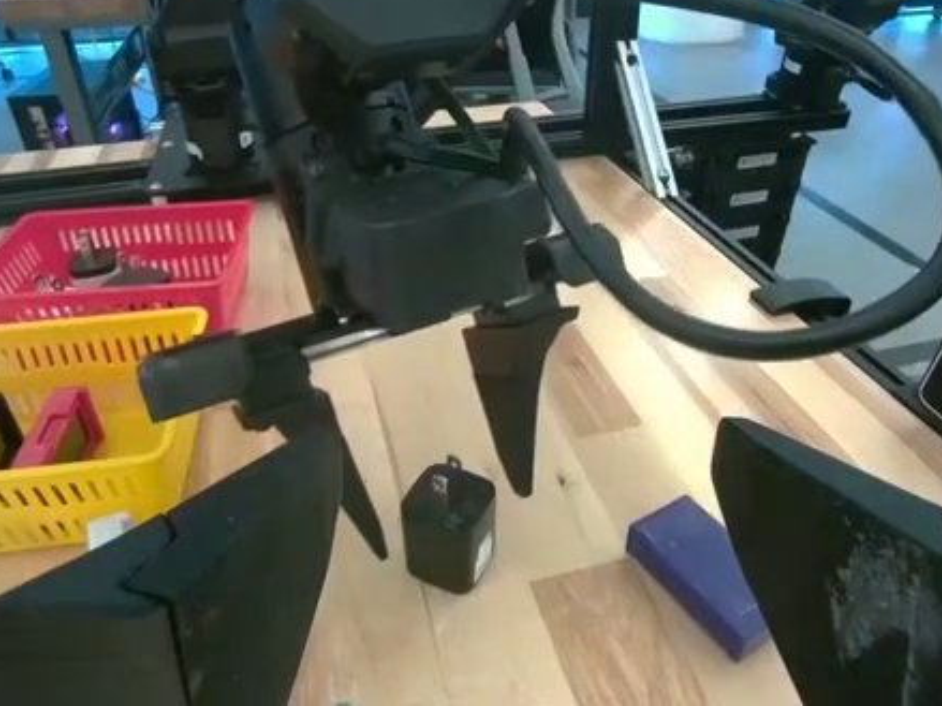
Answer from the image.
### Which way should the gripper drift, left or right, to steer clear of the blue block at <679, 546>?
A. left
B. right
A. left

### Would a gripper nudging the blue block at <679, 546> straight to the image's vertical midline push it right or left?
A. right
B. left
B. left

